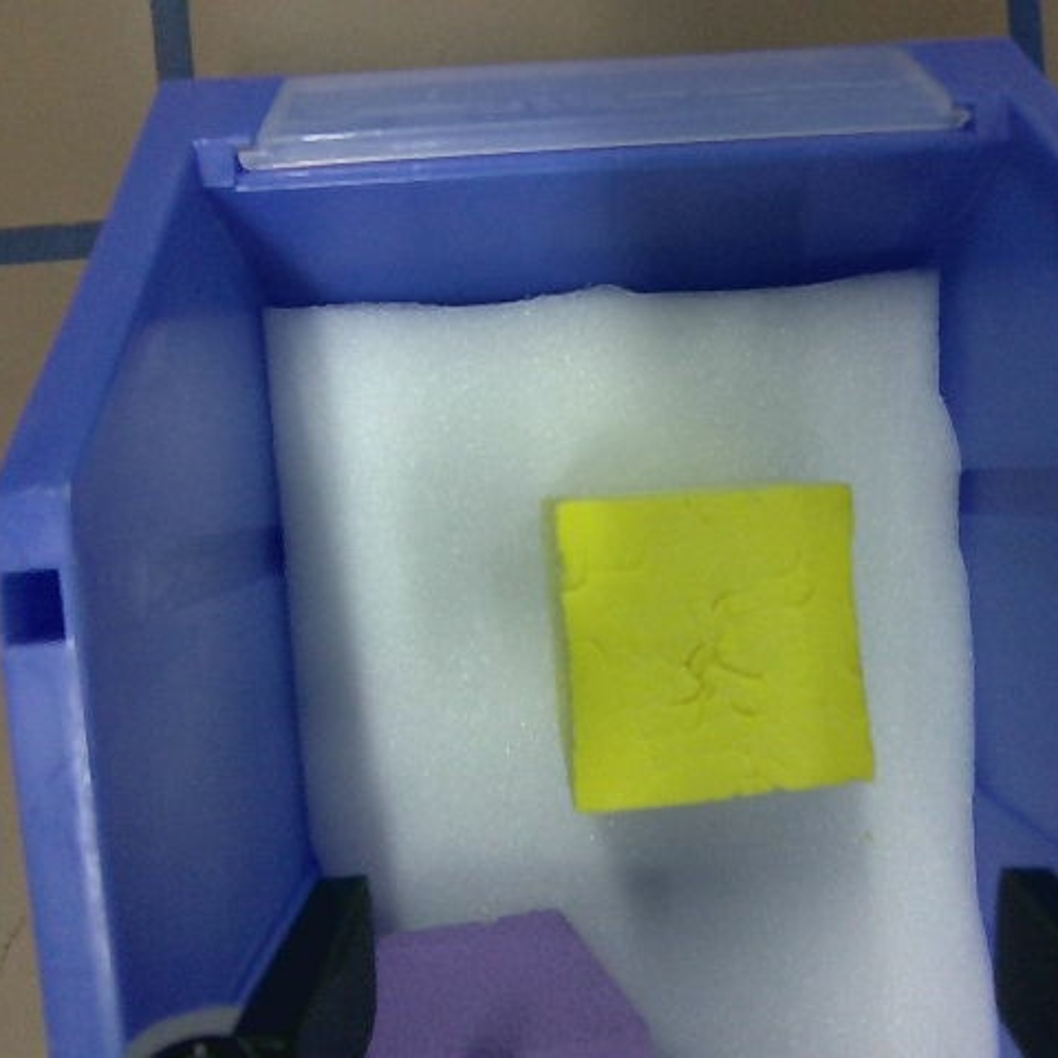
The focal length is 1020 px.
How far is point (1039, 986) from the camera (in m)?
0.127
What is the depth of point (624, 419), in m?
0.259
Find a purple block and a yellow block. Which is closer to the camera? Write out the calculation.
Purple block: pixel (514, 986), depth ≈ 22.3 cm
Yellow block: pixel (715, 682), depth ≈ 20.3 cm
Compare the depths: 20.3 < 22.3
Closer: yellow block
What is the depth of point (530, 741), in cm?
25.8
